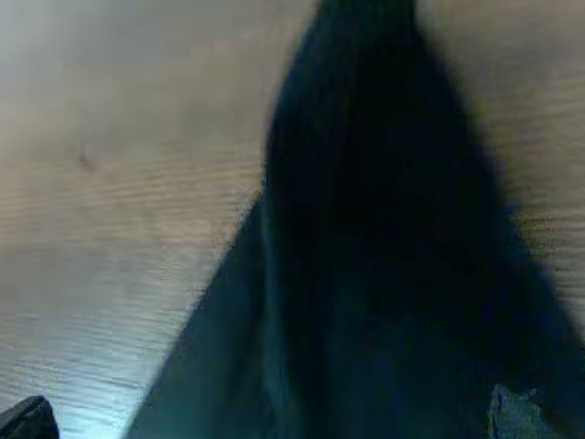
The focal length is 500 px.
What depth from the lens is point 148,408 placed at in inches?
7.18

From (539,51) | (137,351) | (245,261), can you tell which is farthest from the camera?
(137,351)

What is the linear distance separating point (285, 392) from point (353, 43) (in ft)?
0.340

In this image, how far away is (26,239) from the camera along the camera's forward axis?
0.214m

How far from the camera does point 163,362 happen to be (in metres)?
0.178

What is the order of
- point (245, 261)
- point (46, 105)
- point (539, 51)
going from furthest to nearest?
1. point (46, 105)
2. point (245, 261)
3. point (539, 51)

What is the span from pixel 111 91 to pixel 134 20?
2.7cm

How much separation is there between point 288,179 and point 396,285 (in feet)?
0.144

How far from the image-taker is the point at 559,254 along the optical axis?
12.2 cm

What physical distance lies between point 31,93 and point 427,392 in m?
0.195

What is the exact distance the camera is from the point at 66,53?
0.199 m

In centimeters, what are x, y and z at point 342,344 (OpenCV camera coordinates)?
(1.4, 3.6, 14.4)

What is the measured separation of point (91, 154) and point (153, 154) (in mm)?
32

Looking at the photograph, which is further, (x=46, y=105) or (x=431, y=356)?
(x=46, y=105)

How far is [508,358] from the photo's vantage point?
126mm

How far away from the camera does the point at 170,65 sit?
174mm

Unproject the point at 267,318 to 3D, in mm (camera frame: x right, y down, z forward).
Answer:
(-8, 31, 153)

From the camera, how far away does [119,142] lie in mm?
187

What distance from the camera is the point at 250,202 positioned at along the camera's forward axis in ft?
0.528

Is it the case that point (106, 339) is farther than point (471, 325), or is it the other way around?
point (106, 339)

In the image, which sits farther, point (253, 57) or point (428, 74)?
point (253, 57)

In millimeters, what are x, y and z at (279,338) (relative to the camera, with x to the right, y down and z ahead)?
(-4, 36, 151)
